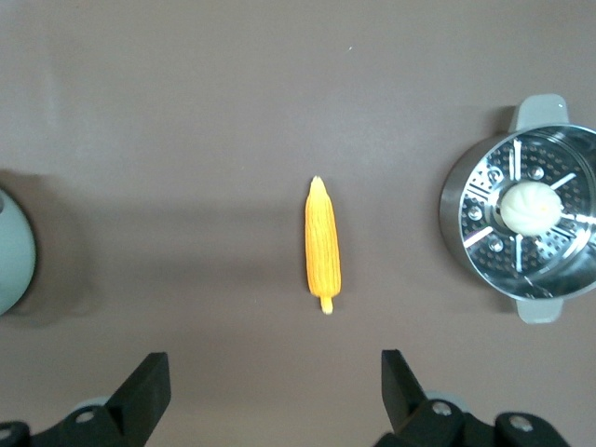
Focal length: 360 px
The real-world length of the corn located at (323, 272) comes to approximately 21.4 cm.
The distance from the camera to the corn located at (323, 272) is 53.1 cm.
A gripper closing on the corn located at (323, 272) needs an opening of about 4.7 cm.
